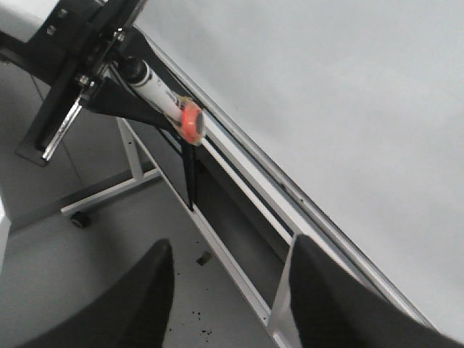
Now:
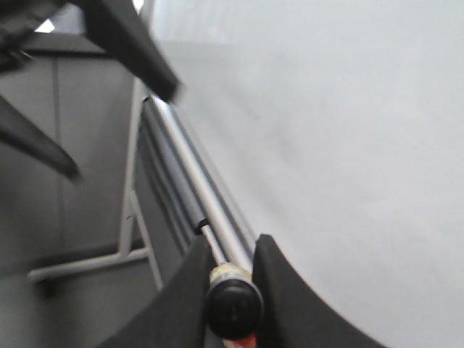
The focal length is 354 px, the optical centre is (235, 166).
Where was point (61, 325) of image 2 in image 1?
[104, 245]
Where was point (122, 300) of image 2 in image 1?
[150, 214]
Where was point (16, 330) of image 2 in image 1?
[67, 257]
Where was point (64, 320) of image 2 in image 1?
[105, 240]
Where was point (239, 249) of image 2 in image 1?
[214, 125]
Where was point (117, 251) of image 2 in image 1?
[131, 176]
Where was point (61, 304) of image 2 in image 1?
[99, 229]
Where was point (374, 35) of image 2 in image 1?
out of view
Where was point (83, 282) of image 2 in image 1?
[112, 208]
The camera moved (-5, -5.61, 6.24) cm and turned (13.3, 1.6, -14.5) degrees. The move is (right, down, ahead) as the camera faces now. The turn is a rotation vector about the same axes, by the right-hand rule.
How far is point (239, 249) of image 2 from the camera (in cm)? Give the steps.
In image 1: (214, 125)
Lens distortion: small
Corrected for the turn = (214, 125) rotated by (-13.3, -1.6, 14.5) degrees = (205, 201)
Parallax in y = 201 − 249 = -48 px
Pixels from centre = 201 − 166 = 35 px
Depth = (focal length × move down − pixels from centre × move ahead) / parallax = (354 × (-5.61) − 35 × 6.24) / (-48) = (-1985.94 − 218.4) / (-48) = -2204.34 / (-48) = 45.9 cm
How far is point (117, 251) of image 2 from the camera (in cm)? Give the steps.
In image 1: (131, 176)
Lens distortion: small
Corrected for the turn = (131, 176) rotated by (-13.3, -1.6, 14.5) degrees = (108, 231)
Parallax in y = 231 − 251 = -20 px
Pixels from centre = 231 − 166 = 65 px
Depth = (focal length × move down − pixels from centre × move ahead) / parallax = (354 × (-5.61) − 65 × 6.24) / (-20) = (-1985.94 − 405.6) / (-20) = -2391.54 / (-20) = 119.6 cm
